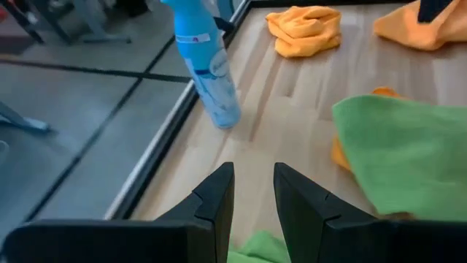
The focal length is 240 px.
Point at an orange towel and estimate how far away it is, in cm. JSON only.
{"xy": [398, 26], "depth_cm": 45.3}
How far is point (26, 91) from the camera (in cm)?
239.8
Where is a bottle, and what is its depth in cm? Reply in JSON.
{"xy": [200, 43], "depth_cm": 29.3}
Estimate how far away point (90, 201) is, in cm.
144.1
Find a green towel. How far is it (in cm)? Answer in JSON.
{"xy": [403, 135], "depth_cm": 28.8}
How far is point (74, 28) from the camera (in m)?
3.024
